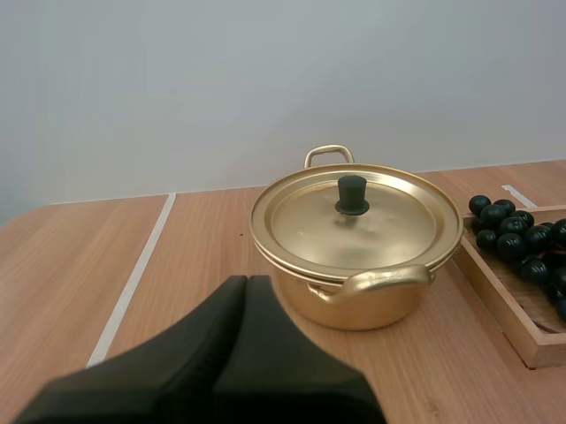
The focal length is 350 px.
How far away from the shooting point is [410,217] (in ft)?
0.894

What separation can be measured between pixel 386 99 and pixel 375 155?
0.079 m

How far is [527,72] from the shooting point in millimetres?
433

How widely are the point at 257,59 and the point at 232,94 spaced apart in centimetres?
5.3

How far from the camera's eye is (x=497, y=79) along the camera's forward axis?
435mm

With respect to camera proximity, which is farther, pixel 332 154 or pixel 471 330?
pixel 332 154

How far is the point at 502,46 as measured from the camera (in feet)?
1.361

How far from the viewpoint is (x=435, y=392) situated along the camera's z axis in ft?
0.737

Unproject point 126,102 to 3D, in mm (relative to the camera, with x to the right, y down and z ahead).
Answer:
(-202, -135, 426)

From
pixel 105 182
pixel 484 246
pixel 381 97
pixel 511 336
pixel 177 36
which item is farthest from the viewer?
pixel 105 182

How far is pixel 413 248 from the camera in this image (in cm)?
24.3

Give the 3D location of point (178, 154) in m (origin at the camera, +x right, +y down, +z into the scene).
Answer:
(-0.151, -0.077, 0.466)

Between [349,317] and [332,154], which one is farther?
[332,154]

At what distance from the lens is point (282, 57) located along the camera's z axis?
409 mm

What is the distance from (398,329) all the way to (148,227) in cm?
31.2

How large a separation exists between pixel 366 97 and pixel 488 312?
0.943 ft

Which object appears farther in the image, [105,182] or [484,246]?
[105,182]

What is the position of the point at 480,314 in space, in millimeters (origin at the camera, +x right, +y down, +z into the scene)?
(155, 84, 277)

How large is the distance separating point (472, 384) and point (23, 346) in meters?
0.345

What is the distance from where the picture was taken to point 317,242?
25.6 cm

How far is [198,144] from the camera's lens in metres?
0.460

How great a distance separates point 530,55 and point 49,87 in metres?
0.589

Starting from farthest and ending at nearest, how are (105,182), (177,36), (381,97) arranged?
1. (105,182)
2. (381,97)
3. (177,36)
